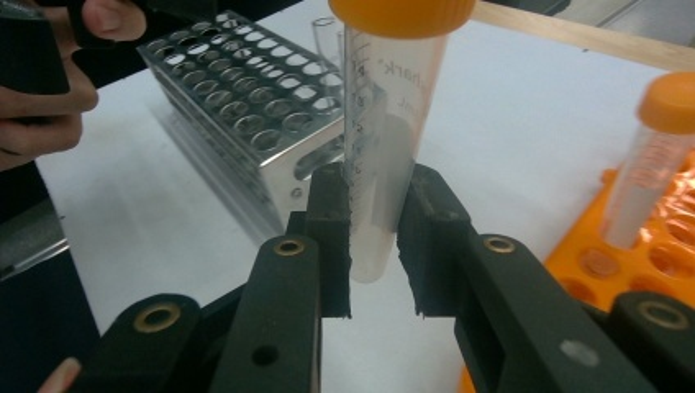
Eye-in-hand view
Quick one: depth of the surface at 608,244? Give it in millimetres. ~170 millimeters
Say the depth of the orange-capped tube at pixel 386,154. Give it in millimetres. ~73 millimeters
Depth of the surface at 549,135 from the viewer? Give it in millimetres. ~297 millimeters
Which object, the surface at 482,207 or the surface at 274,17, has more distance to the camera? the surface at 274,17
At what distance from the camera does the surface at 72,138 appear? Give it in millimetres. ~208 millimeters
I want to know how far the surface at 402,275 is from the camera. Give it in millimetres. ~228 millimeters
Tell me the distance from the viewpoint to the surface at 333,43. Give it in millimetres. ~232 millimeters
